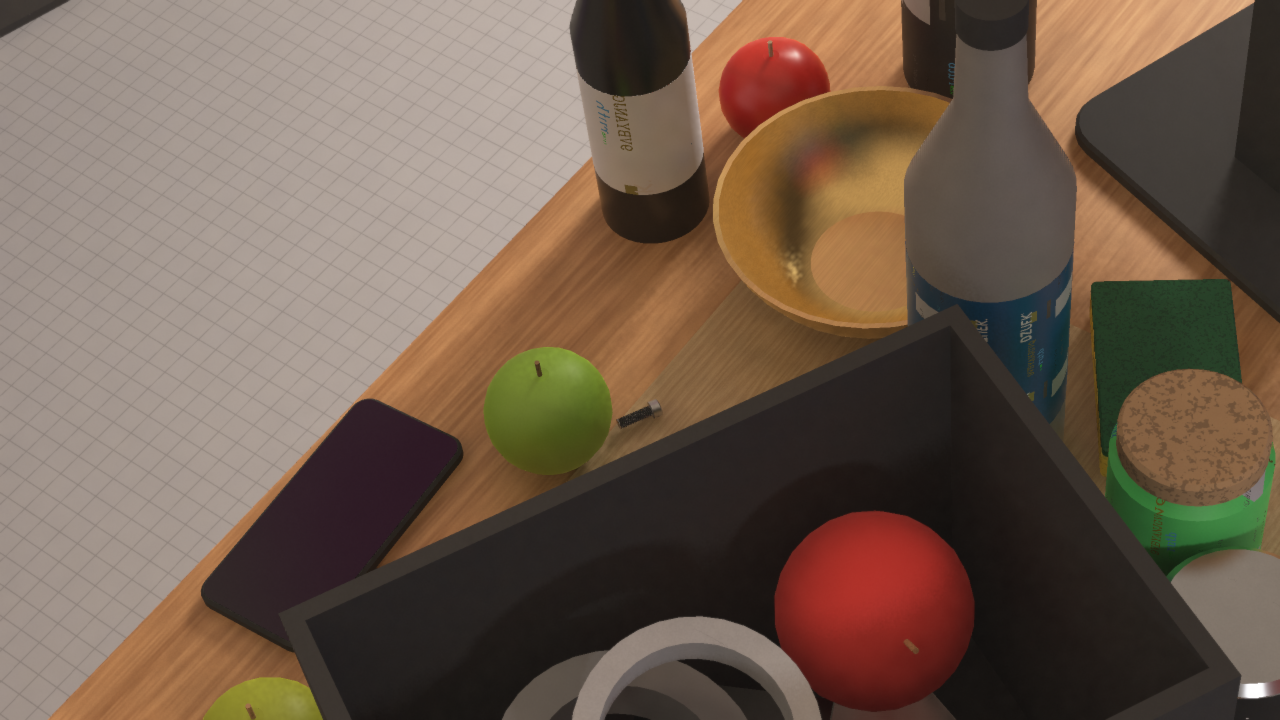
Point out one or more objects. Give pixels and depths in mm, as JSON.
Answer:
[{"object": "bowl", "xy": [827, 207], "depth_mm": 1306}, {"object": "bottle", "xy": [996, 209], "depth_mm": 1032}]

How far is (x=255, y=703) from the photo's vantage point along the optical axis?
3.563 feet

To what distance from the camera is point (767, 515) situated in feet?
3.327

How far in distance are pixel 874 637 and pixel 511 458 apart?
0.989 ft

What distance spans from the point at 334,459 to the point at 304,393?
1178mm

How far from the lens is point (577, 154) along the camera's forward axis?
2.559m

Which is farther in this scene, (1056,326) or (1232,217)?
(1232,217)

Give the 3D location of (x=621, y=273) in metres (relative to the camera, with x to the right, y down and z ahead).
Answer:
(-0.010, -0.047, 1.301)

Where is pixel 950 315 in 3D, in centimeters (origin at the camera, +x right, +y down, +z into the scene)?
(12.6, -1.8, 97.8)

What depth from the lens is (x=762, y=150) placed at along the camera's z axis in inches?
50.74

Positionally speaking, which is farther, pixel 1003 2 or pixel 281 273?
pixel 281 273

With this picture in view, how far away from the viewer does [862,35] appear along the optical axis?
139.3cm

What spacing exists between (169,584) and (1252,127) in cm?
131.2

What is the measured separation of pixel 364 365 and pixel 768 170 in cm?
117.6

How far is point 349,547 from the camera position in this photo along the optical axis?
3.933 ft

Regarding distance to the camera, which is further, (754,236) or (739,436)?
(754,236)

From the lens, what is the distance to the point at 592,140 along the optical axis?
1.270 meters

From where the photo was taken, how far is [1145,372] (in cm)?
119.2
